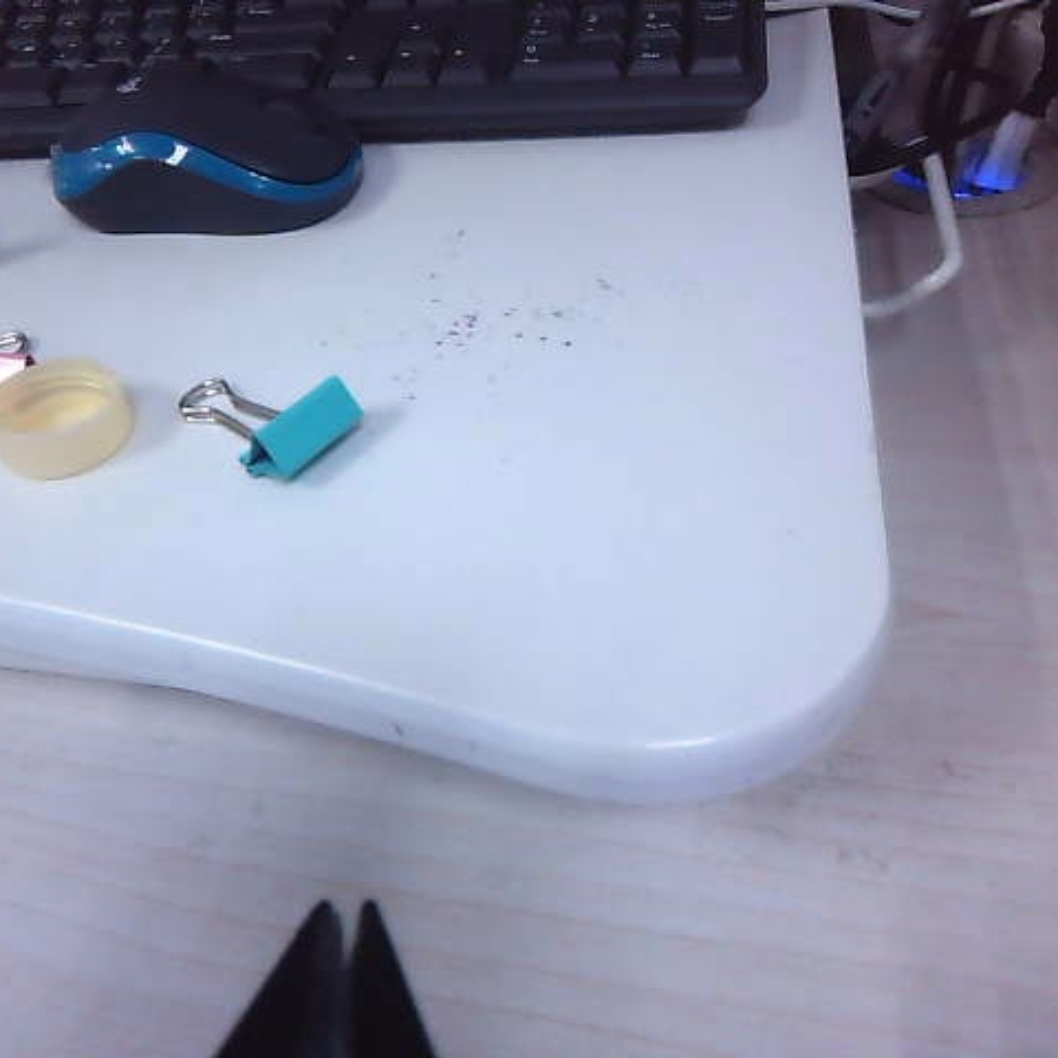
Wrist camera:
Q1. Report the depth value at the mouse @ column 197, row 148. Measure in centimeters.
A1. about 29.7 cm

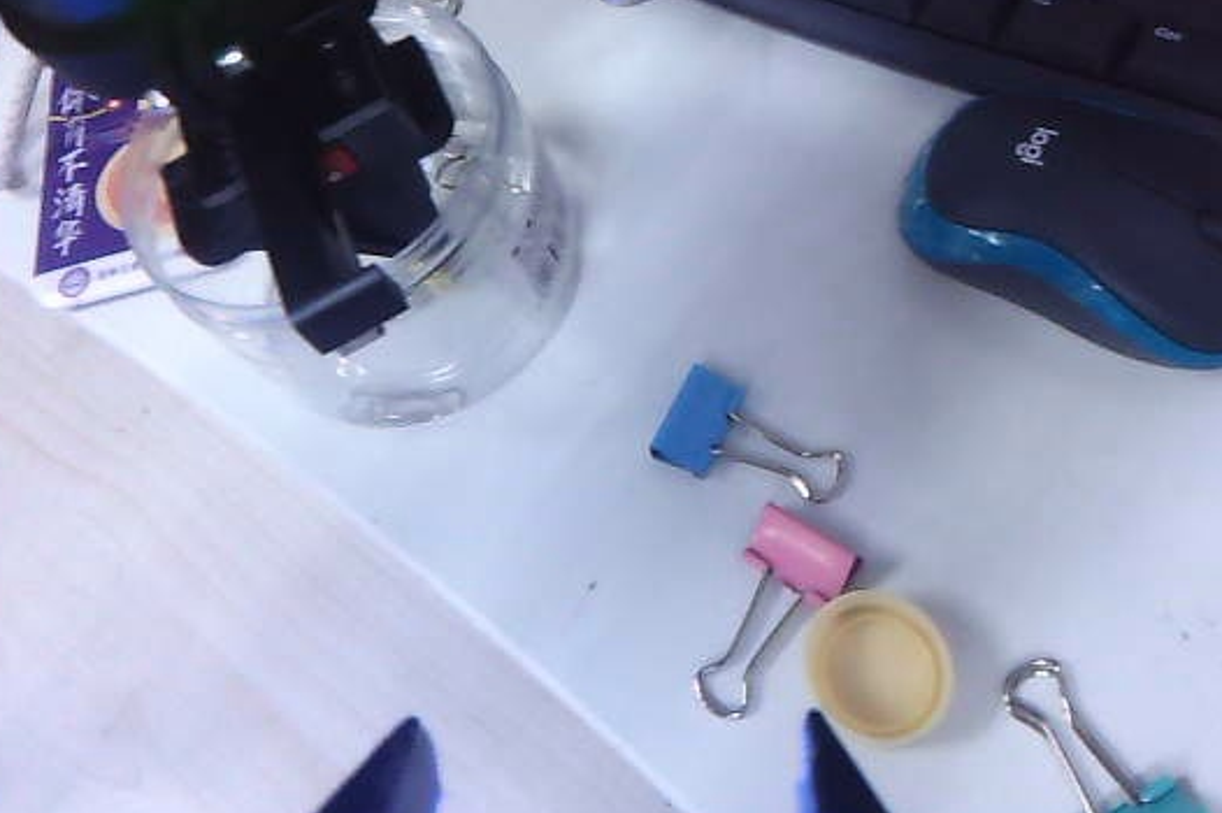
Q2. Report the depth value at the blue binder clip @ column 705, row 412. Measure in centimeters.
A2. about 27.3 cm

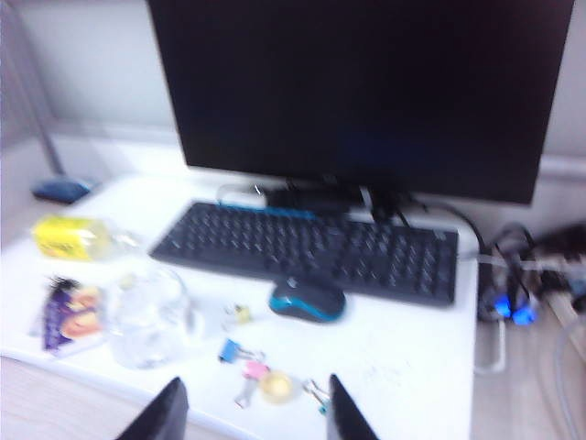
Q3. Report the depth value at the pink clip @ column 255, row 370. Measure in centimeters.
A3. about 44.9 cm

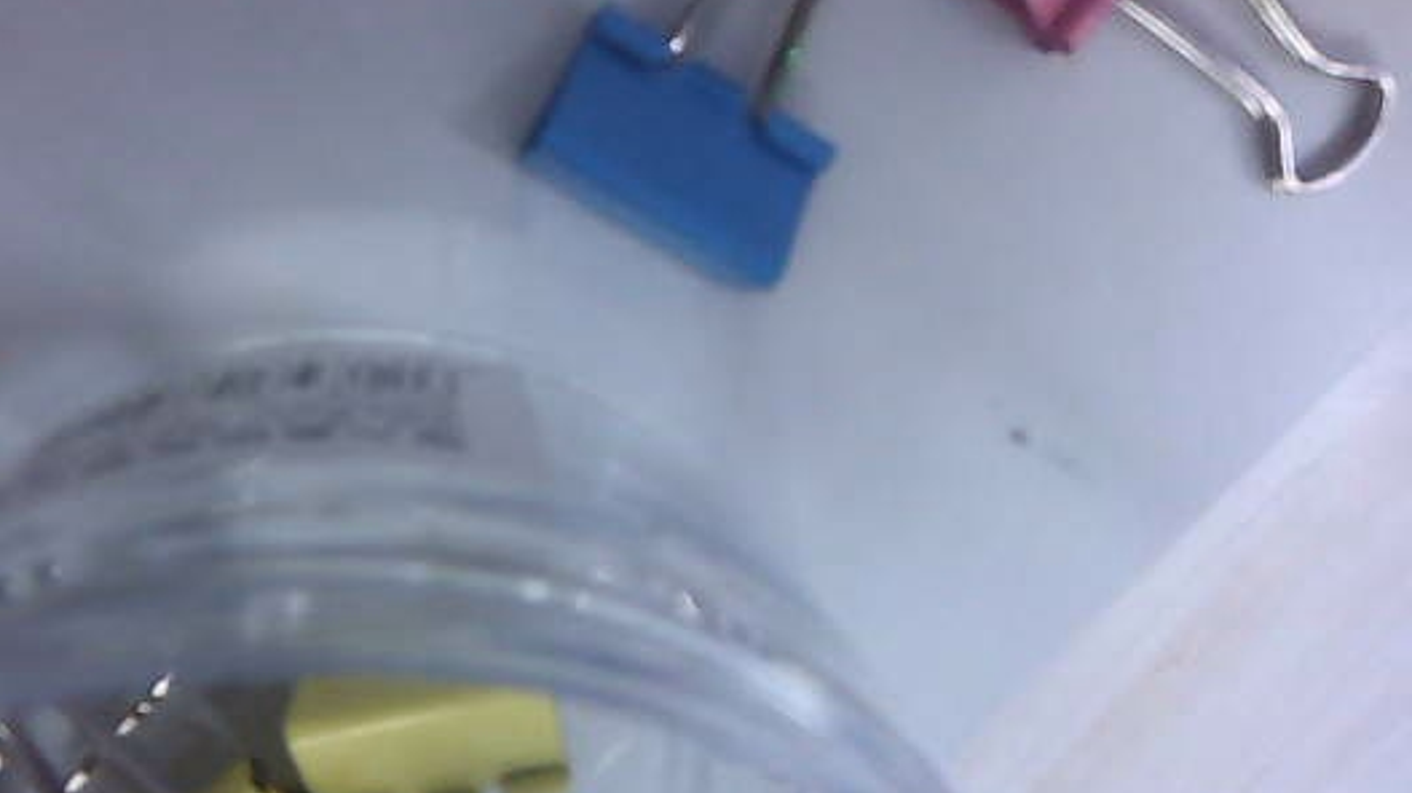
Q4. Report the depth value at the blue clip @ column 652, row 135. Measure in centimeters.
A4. about 10.9 cm

